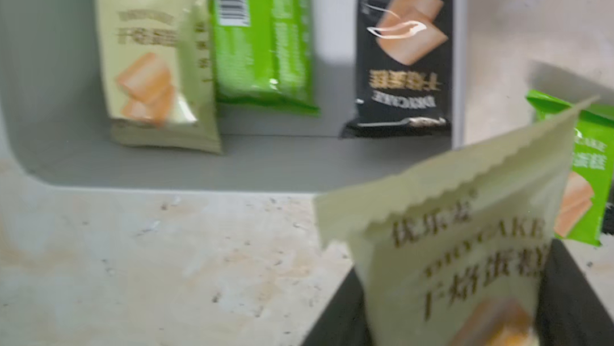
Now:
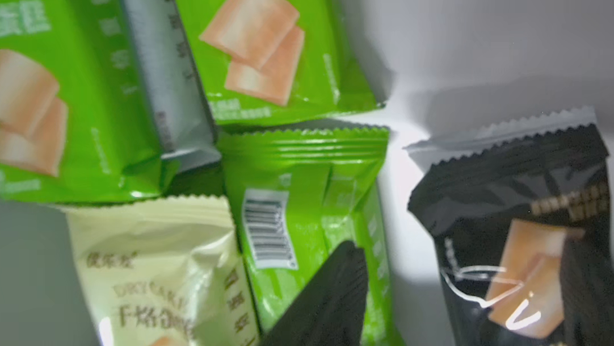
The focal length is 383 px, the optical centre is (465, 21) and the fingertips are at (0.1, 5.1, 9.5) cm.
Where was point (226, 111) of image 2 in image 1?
out of view
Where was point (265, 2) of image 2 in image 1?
out of view
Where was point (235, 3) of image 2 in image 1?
out of view
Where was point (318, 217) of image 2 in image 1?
out of view
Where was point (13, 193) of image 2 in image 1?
out of view
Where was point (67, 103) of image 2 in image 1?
out of view
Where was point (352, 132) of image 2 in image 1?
out of view
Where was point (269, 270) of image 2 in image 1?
[228, 27]
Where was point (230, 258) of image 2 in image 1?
[203, 9]
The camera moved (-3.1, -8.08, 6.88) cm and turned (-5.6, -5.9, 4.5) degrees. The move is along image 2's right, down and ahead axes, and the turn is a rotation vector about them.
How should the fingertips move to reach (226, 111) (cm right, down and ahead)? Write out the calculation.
Same point in image 1: out of view, so can't triangulate
Estimated depth ≈ 10.2 cm
Right of the camera ≈ -6.4 cm
Down from the camera ≈ 2.2 cm
From the fingertips = (right, down, depth) - fingertips = (-6.4, 2.2, 10.2) - (0.1, 5.1, 9.5) = (-6.5, -2.9, 0.7) cm
Between the fingers? no
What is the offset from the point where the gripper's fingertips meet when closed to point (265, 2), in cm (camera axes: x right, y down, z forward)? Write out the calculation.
Same point in image 1: out of view, so can't triangulate
Estimated depth ≈ 9.4 cm
Right of the camera = (x - centre x) * depth / focal length = (265 - 465) * 9.4 / 383 = -4.9 cm
Down from the camera = (y - centre y) * depth / focal length = (2 - 21) * 9.4 / 383 = -0.5 cm
From the fingertips = (right, down, depth) - fingertips = (-4.9, -0.5, 9.4) - (0.1, 5.1, 9.5) = (-5.0, -5.6, -0.1) cm
Between the fingers? no
